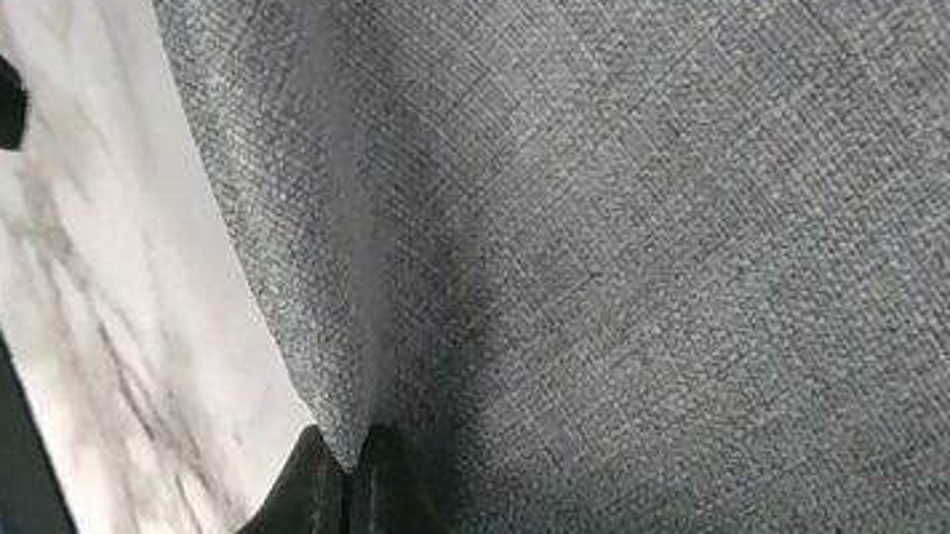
The forward offset of the cloth seen at x=711, y=70 from the gripper's fingertips along the approach axis is 0.9 centimeters.
Measured left/right from the fingertips, the cloth seen at x=711, y=70 sits 3.9 centimeters to the right.
